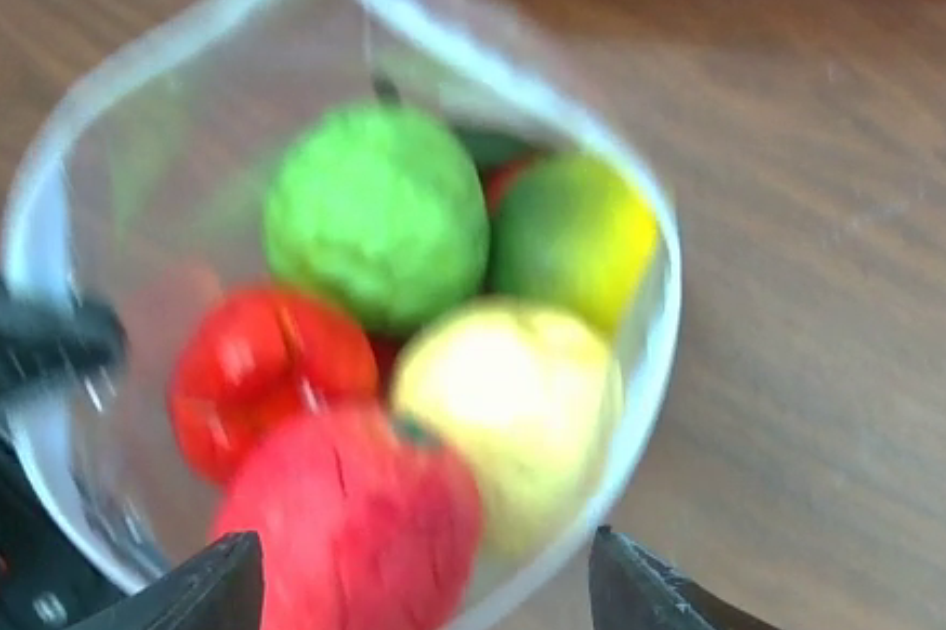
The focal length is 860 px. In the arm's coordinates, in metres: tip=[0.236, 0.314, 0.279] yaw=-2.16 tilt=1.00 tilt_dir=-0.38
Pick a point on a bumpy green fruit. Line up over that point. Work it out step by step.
Bumpy green fruit: pixel (377, 224)
Spot straight below the gripper: (525, 534)
Gap right in the image ≈ -0.044 m
Gap up in the image ≈ 0.091 m
Image right, in the arm's axes = (cos(yaw), sin(yaw)) = (cos(-2.16), sin(-2.16)) = (-0.556, -0.831)
Image up, in the arm's axes = (-sin(yaw), cos(yaw)) = (0.831, -0.556)
Move = gap right × image right + gap up × image up = -0.044 × (-0.556, -0.831) + 0.091 × (0.831, -0.556) = (0.100, -0.014) m
Target = tip + move = (0.236, 0.314) + (0.100, -0.014) = (0.336, 0.300) m
Distance to move = √(0.100² + (-0.014)²) = 0.101 m
Already lined up (within 0.02 m)? 0.101 ≥ 0.02, so no
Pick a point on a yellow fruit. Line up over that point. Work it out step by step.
Yellow fruit: pixel (511, 379)
Spot straight below the gripper: (525, 534)
Gap right in the image ≈ -0.002 m
Gap up in the image ≈ 0.041 m
Image right, in the arm's axes = (cos(yaw), sin(yaw)) = (cos(-2.16), sin(-2.16)) = (-0.556, -0.831)
Image up, in the arm's axes = (-sin(yaw), cos(yaw)) = (0.831, -0.556)
Move = gap right × image right + gap up × image up = -0.002 × (-0.556, -0.831) + 0.041 × (0.831, -0.556) = (0.035, -0.021) m
Target = tip + move = (0.236, 0.314) + (0.035, -0.021) = (0.271, 0.293) m
Distance to move = √(0.035² + (-0.021)²) = 0.041 m
Already lined up (within 0.02 m)? 0.041 ≥ 0.02, so no
